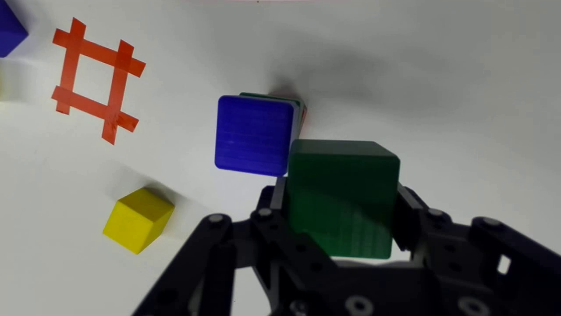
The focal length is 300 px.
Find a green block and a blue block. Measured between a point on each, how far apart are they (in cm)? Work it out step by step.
Green block: pixel (343, 172), depth ≈ 14.0 cm
Blue block: pixel (254, 124), depth ≈ 19.1 cm
Gap in the image plane ≈ 5.4 cm
Depth gap = 19.1 - 14.0 = 5.1 cm
Total distance = sqrt(gap in the image plane^2 + depth gap^2) = sqrt(5.4^2 + 5.1^2) = 7.4 cm
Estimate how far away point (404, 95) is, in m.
0.315
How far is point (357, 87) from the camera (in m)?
0.320
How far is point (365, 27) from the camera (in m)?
0.307
